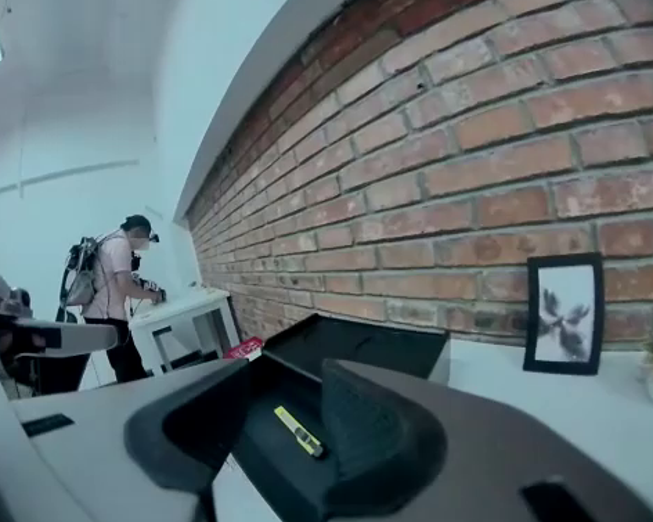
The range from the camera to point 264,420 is 9.3 in.
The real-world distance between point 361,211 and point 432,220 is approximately 5.7 in.
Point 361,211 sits 17.1 in from the camera.
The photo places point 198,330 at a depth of 65.2 in.
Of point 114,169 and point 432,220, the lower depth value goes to point 432,220.
